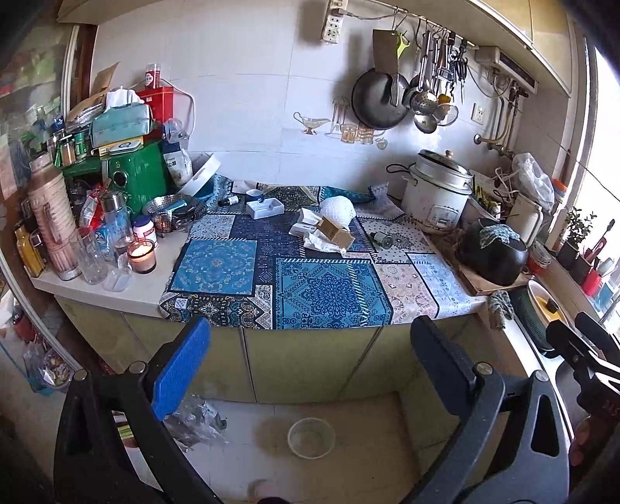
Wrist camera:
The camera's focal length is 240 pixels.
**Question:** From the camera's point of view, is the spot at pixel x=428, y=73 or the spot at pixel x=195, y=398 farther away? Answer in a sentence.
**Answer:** For the spot at pixel x=195, y=398 versus the spot at pixel x=428, y=73, the deeper object is the spot at pixel x=195, y=398.

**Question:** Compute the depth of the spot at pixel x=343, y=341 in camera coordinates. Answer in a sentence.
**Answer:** In camera coordinates, the spot at pixel x=343, y=341 has a depth of 58.8cm.

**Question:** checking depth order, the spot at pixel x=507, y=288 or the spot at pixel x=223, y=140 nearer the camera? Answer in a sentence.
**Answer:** The spot at pixel x=507, y=288 and the spot at pixel x=223, y=140 differ in depth, and the closer of them is the spot at pixel x=507, y=288.

